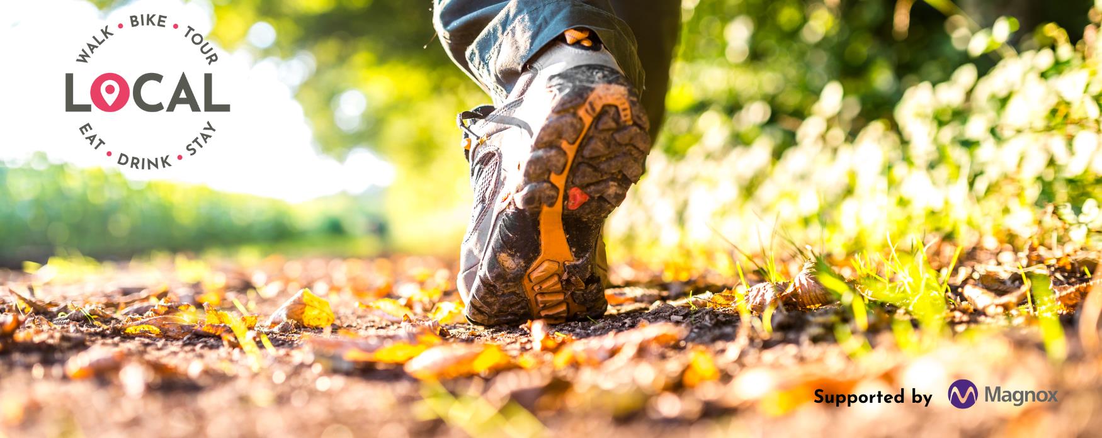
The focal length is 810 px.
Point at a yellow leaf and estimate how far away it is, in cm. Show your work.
Location: (458, 361)
Edges: (405, 367), (508, 355)
Apparent size = √((508 - 405)² + (367 - 355)²) = 104 px
Real size ≈ 6.2 cm
Depth = focal length × real size / apparent size = 810 × 6.2 / 104 = 48.3 cm
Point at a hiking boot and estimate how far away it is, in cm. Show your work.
Location: (550, 185)
Edges: (511, 324), (587, 31)
Apparent size = √((587 - 511)² + (324 - 31)²) = 303 px
Real size ≈ 25.0 cm
Depth = focal length × real size / apparent size = 810 × 25.0 / 303 = 66.8 cm
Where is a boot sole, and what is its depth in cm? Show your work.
Location: (580, 187)
Edges: (551, 321), (604, 68)
Apparent size = √((604 - 551)² + (321 - 68)²) = 258 px
Real size ≈ 20.5 cm
Depth = focal length × real size / apparent size = 810 × 20.5 / 258 = 64.4 cm
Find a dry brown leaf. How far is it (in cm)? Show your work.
Location: (379, 345)
Edges: (313, 351), (446, 335)
Apparent size = √((446 - 313)² + (351 - 335)²) = 134 px
Real size ≈ 8.5 cm
Depth = focal length × real size / apparent size = 810 × 8.5 / 134 = 51.4 cm
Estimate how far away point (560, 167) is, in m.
0.623
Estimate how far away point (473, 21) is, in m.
0.749
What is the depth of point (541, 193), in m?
0.632
